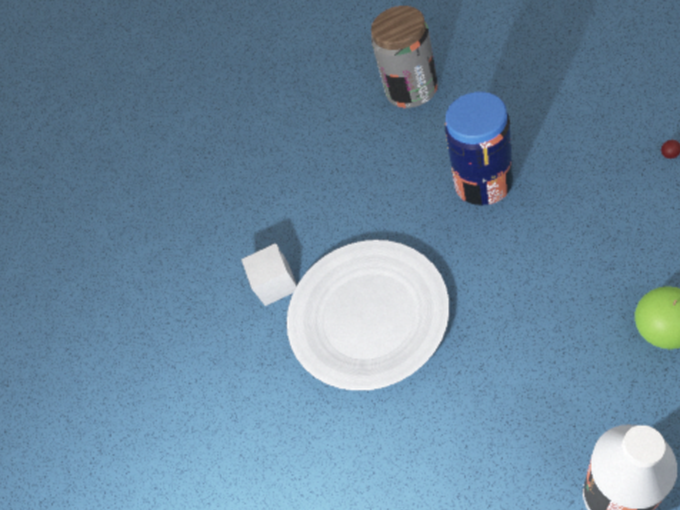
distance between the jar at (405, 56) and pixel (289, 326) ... 16 in
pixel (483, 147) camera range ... 32 in
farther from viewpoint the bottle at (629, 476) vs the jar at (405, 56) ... the jar
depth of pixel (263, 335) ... 35 in
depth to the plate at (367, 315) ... 34 in
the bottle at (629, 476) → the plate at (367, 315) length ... 16 in
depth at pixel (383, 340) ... 33 in
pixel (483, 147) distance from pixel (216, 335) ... 17 in
